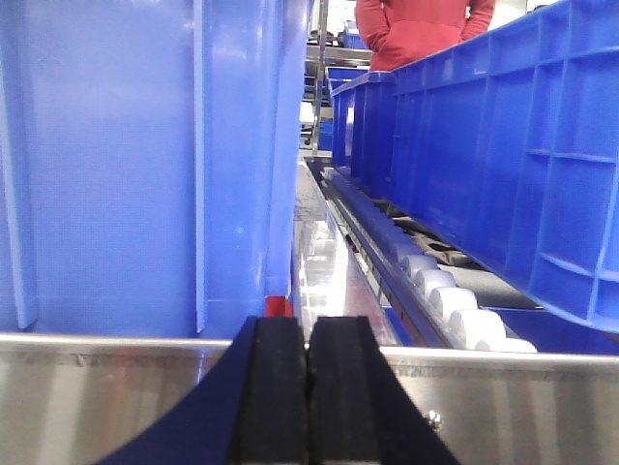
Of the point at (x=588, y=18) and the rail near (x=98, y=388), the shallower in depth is the rail near (x=98, y=388).
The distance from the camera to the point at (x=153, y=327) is 0.22 m.
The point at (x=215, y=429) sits 0.07 m from the camera.
